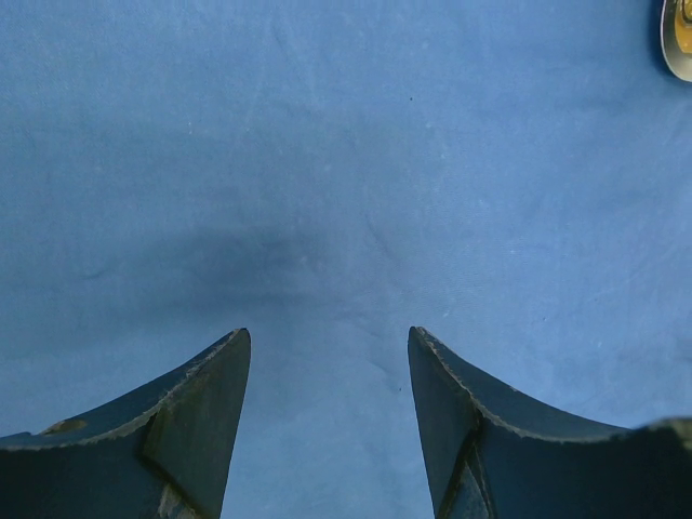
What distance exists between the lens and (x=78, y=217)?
158 mm

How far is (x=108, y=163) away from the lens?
0.158 m

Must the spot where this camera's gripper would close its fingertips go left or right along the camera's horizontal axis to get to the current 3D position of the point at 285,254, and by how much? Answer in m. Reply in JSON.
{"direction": "left", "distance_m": 0.022}

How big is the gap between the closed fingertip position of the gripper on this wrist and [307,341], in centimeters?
6.2

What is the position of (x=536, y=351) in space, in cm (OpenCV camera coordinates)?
(11.8, 5.7, 27.0)

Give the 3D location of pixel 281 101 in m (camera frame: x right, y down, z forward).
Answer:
(-0.030, -0.068, 0.175)

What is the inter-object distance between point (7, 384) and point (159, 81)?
0.132 meters

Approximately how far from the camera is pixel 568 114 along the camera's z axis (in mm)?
237

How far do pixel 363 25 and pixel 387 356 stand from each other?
16.1cm

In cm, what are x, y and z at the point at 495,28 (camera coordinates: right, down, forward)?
(7.1, -11.7, 20.7)

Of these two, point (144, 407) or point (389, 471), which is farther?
point (389, 471)

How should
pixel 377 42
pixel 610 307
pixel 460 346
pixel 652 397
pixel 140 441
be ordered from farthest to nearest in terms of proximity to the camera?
pixel 652 397
pixel 610 307
pixel 460 346
pixel 377 42
pixel 140 441

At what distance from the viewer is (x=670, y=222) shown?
295 mm

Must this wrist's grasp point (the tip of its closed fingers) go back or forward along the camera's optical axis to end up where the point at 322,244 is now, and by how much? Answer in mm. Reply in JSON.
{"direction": "forward", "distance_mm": 50}

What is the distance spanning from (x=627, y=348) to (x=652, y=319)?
0.098 feet

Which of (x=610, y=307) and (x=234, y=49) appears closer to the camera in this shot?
(x=234, y=49)

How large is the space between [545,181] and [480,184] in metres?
0.046

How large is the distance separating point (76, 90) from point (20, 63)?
0.017 metres

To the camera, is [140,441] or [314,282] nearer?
[140,441]

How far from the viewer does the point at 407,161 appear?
0.673 ft

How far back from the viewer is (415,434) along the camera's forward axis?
0.819 feet

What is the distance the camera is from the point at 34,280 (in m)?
0.158

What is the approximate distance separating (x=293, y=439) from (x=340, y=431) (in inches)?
1.02

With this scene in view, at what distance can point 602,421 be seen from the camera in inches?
12.77

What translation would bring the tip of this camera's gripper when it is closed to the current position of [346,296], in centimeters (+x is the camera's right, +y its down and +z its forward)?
(0.5, -0.8, 6.1)

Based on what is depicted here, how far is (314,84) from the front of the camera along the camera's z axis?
17.9 cm

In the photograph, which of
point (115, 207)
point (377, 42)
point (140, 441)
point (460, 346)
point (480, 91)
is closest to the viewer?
point (140, 441)
